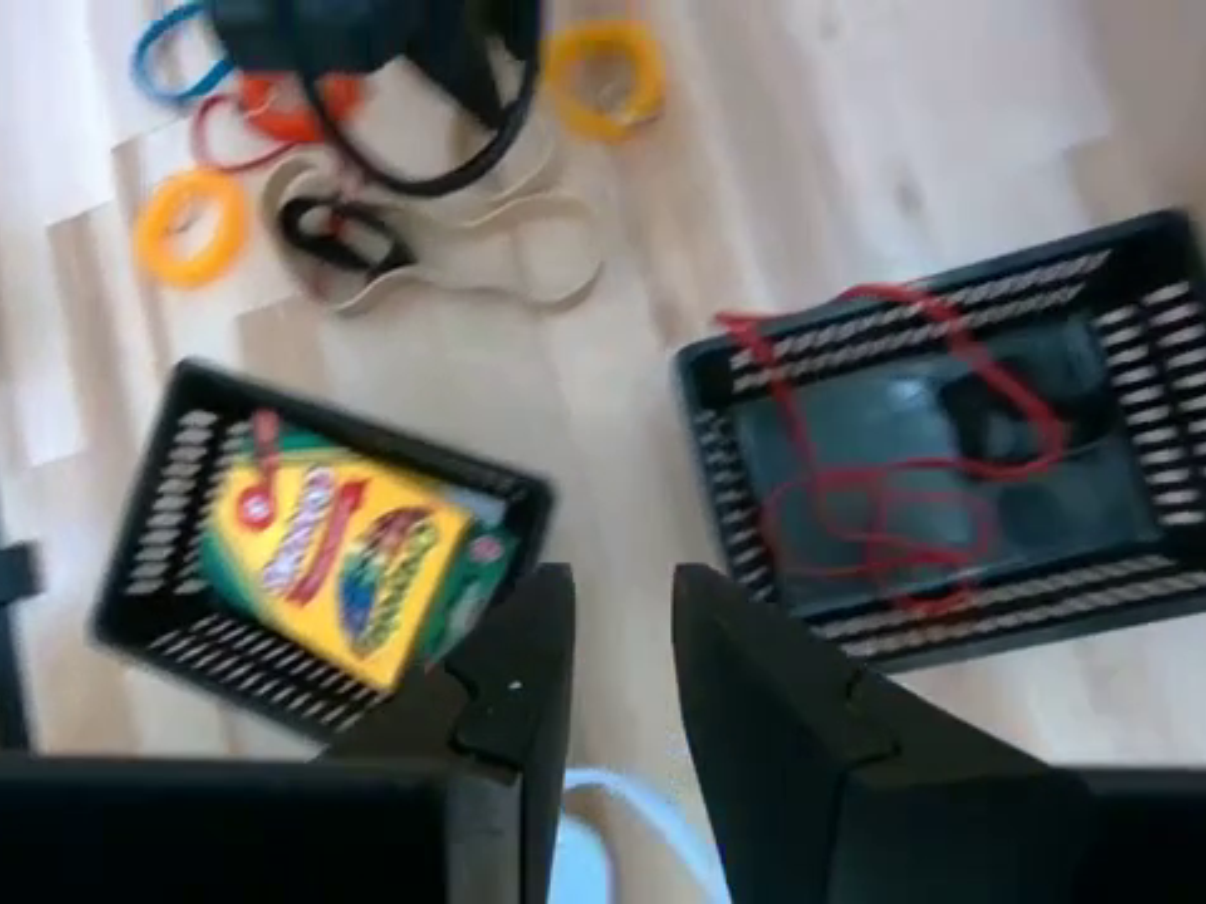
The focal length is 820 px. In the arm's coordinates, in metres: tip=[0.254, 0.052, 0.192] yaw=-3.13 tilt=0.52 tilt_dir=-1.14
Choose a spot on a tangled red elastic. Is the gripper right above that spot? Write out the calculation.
Tangled red elastic: at (893, 553)
Spot straight below the gripper: (697, 565)
Gap right in the picture ~ 0.069 m
Gap up in the picture ~ 0.004 m
Picture right, in the arm's axes = (cos(yaw), sin(yaw)) = (cos(-3.13), sin(-3.13)) = (-1.000, -0.012)
Picture up, in the arm's axes = (-sin(yaw), cos(yaw)) = (0.012, -1.000)
Move = gap right * picture right + gap up * picture up = 0.069 * (-1.000, -0.012) + 0.004 * (0.012, -1.000) = (-0.069, -0.005) m
Goal = tip + move = (0.254, 0.052) + (-0.069, -0.005) = (0.185, 0.047) m
Distance to move = sqrt((-0.069)**2 + (-0.005)**2) = 0.069 m
Lined up (within 0.02 m)? 0.069 >= 0.02, so no
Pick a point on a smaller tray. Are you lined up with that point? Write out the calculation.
Smaller tray: at (162, 618)
Spot straight below the gripper: (697, 565)
Gap right in the picture ~ -0.206 m
Gap up in the picture ~ -0.023 m
Picture right, in the arm's axes = (cos(yaw), sin(yaw)) = (cos(-3.13), sin(-3.13)) = (-1.000, -0.012)
Picture up, in the arm's axes = (-sin(yaw), cos(yaw)) = (0.012, -1.000)
Move = gap right * picture right + gap up * picture up = -0.206 * (-1.000, -0.012) + (-0.023) * (0.012, -1.000) = (0.206, 0.025) m
Goal = tip + move = (0.254, 0.052) + (0.206, 0.025) = (0.460, 0.077) m
Distance to move = sqrt(0.206**2 + 0.025**2) = 0.208 m
Lined up (within 0.02 m)? 0.208 >= 0.02, so no
